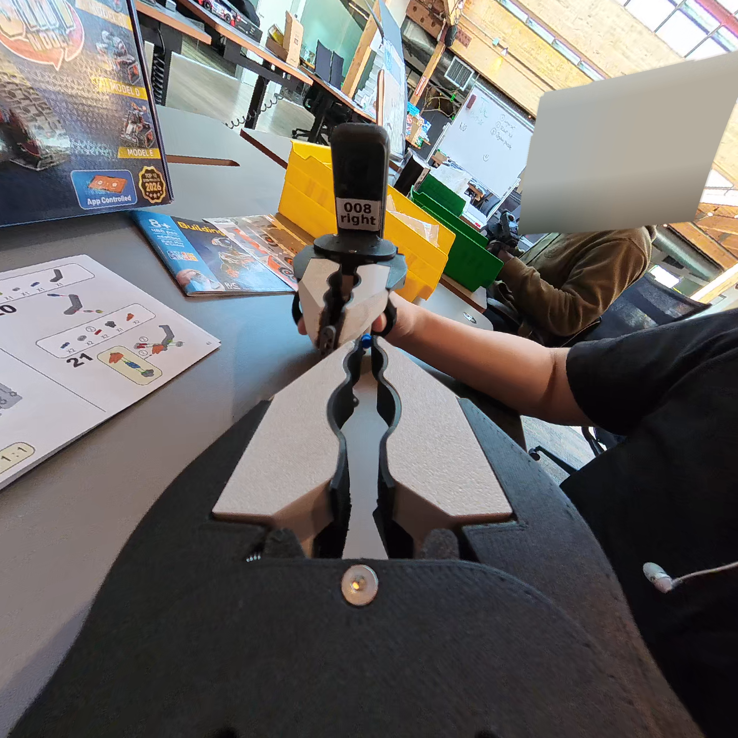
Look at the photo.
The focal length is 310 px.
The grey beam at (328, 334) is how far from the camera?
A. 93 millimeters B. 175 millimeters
B

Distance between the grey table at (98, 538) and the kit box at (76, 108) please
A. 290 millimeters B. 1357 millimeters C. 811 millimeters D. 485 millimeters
A

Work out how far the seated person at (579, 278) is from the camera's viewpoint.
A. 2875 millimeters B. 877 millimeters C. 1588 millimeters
B

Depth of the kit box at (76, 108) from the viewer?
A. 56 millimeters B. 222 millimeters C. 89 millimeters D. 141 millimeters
B

